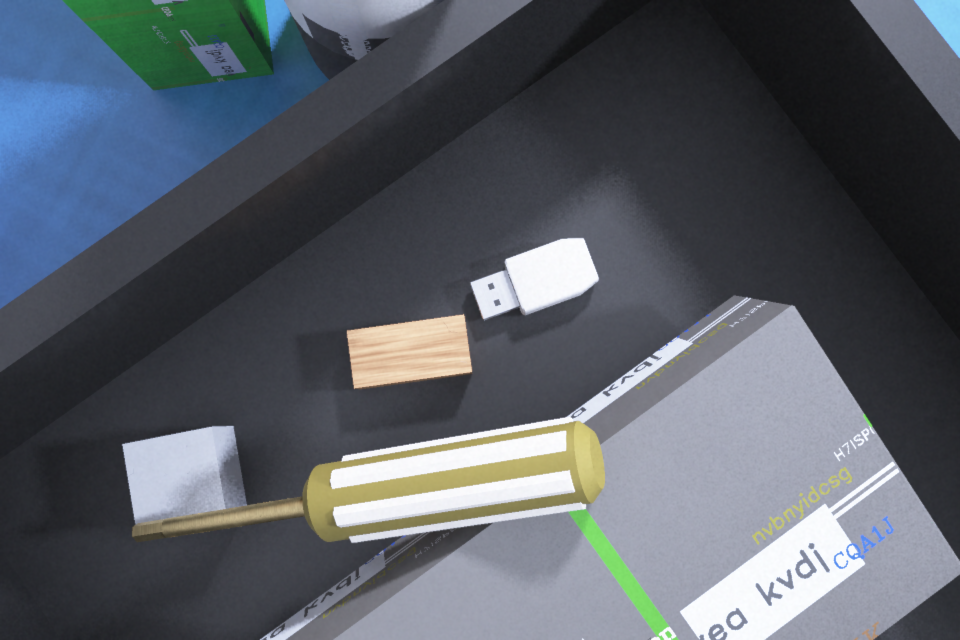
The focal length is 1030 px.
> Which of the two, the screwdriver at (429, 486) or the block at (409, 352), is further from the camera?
the block
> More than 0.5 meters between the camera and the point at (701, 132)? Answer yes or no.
no
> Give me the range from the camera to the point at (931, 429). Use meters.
0.315 meters
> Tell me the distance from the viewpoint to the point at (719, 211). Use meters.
0.321 meters
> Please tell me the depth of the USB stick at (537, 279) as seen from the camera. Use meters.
0.310 meters
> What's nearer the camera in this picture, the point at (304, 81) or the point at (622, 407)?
the point at (622, 407)
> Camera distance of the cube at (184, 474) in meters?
0.289 meters
